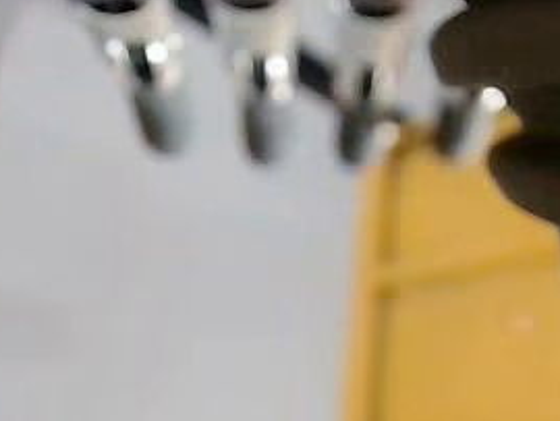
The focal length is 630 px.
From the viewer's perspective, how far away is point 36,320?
0.70 metres

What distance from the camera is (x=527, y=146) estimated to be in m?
0.07

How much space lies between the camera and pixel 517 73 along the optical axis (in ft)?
0.20

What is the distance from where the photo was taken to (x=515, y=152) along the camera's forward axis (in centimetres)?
6.9

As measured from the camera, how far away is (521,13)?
0.06 metres
